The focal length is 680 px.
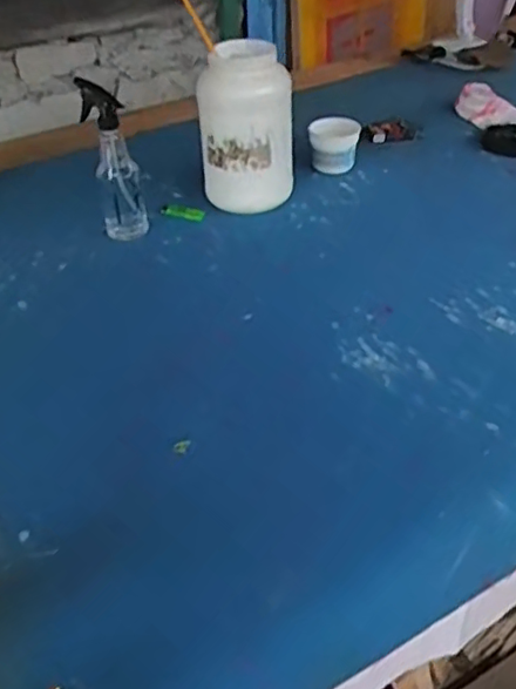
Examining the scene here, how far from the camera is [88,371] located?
0.915 metres

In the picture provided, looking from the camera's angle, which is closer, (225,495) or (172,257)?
(225,495)

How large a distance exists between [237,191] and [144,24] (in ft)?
2.382

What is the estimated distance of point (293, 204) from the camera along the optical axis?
1155mm

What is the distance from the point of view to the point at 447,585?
0.633 metres

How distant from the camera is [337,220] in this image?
1109 mm

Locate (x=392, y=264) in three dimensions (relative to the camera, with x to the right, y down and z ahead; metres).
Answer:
(0.199, -0.119, 0.999)

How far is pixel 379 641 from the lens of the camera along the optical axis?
60.8cm

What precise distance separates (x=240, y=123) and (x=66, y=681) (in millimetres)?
773

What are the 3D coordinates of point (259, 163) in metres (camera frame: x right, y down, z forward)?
(0.003, -0.290, 1.066)

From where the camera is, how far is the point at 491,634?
1351 mm

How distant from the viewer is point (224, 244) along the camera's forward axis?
1064mm

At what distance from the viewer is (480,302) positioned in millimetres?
923

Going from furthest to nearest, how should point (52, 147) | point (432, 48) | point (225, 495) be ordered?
point (432, 48), point (52, 147), point (225, 495)

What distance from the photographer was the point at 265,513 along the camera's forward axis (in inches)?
27.34

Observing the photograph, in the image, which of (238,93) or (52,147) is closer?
(238,93)

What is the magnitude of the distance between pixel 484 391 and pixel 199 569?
1.248ft

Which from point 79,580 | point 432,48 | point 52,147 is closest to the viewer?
point 79,580

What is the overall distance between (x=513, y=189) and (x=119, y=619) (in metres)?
0.939

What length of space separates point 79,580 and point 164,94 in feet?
4.507

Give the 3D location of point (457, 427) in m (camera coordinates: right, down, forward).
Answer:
(0.221, 0.091, 0.759)

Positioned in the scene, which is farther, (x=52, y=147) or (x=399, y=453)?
(x=52, y=147)

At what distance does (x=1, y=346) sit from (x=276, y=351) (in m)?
0.377
